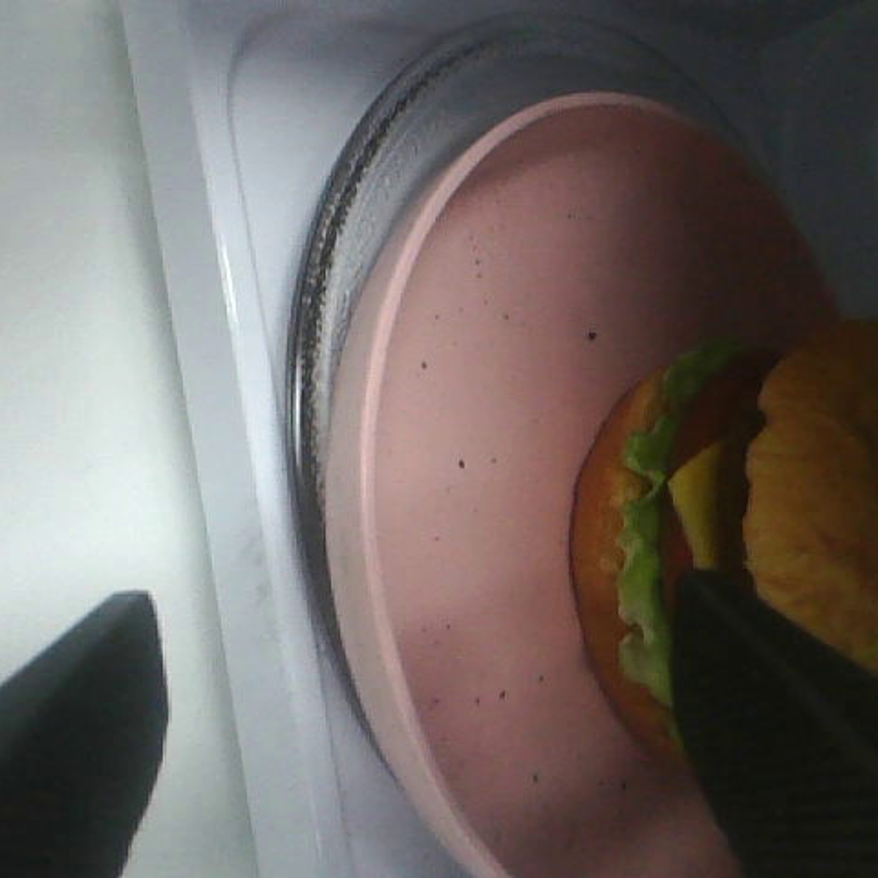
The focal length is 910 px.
### The gripper won't move. Which way, right or left in this image, does the pink speckled plate at (516, 366) have to travel to get in line with it?
Left

### Determine whether the burger at (818, 531) must move left or right to become horizontally centred in the image.
Left

### Toward the burger at (818, 531), does the pink speckled plate at (516, 366) need to move up or down in the image?
Down

